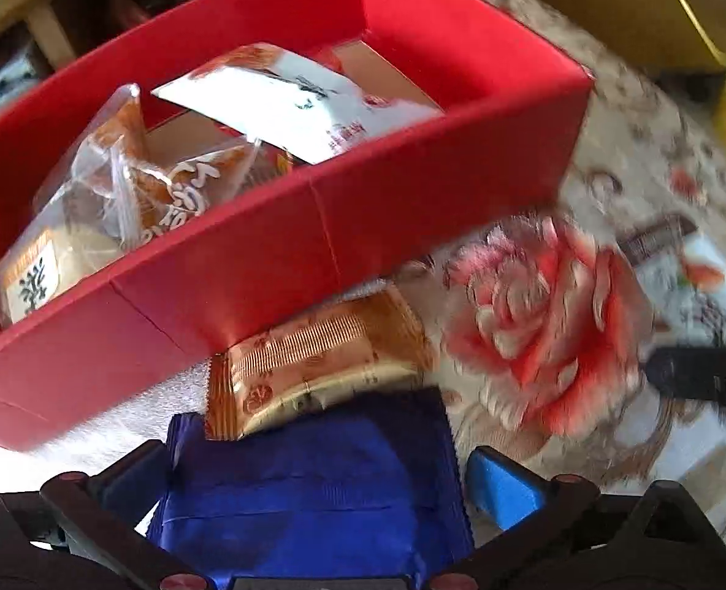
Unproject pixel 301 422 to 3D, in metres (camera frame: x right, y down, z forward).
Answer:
(-0.019, 0.039, 0.135)

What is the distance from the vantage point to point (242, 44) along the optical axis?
244mm

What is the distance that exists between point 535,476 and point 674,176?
0.196 m

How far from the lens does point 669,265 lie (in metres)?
0.129

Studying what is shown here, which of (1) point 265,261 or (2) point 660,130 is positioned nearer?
(1) point 265,261

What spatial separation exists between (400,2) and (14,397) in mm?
271

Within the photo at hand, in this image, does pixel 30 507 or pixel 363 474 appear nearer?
pixel 30 507

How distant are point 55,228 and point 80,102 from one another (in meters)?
0.122

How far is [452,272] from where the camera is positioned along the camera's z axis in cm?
18.3

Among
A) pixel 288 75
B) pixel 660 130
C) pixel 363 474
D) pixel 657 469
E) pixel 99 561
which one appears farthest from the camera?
pixel 660 130

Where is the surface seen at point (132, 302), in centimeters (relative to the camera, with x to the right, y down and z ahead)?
(-6.9, 0.1, 12.5)

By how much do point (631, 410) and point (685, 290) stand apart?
5.1 centimetres

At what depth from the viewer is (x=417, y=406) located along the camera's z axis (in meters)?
0.145

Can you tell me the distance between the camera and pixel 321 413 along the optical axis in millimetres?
138

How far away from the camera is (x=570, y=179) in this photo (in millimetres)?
202

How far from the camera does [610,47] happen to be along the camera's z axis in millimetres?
408

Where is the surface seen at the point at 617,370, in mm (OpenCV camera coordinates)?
(100, 26, 157)

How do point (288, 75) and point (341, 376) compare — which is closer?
point (341, 376)

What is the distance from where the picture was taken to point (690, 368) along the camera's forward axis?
0.333 ft

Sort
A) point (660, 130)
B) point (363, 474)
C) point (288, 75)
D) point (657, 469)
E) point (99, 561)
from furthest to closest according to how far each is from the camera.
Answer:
point (660, 130) > point (288, 75) > point (657, 469) > point (363, 474) > point (99, 561)

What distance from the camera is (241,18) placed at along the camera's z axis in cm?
23.1

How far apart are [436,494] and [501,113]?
0.115m
